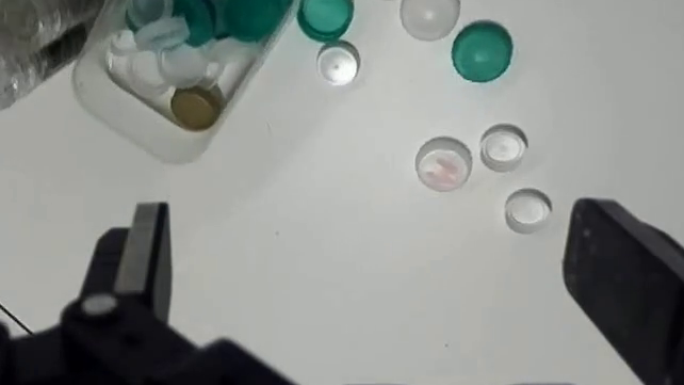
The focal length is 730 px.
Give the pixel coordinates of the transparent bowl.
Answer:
[133,129]

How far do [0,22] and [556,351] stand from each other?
0.490m

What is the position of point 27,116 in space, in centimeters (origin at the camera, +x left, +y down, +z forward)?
(27.6, -6.6, 60.7)

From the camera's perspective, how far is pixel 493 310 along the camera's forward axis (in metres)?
0.621

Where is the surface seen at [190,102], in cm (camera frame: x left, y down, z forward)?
(11.8, -7.0, 55.7)

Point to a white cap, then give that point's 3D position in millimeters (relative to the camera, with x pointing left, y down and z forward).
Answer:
(528, 210), at (-136, 12, 574)

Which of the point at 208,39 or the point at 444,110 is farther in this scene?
the point at 444,110

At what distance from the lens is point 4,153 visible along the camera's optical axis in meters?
0.629

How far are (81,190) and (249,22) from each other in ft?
0.815

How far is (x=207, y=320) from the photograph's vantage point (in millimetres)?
679

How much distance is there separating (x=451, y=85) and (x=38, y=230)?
40.3 cm

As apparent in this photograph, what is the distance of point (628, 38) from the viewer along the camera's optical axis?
0.506 m

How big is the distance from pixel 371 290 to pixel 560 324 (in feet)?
0.487

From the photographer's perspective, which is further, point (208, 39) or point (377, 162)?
point (377, 162)

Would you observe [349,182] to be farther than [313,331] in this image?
No

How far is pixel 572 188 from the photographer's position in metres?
0.561

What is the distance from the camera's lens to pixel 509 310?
61.8cm

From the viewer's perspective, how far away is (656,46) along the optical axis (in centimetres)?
50.7

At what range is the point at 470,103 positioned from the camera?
0.541 metres
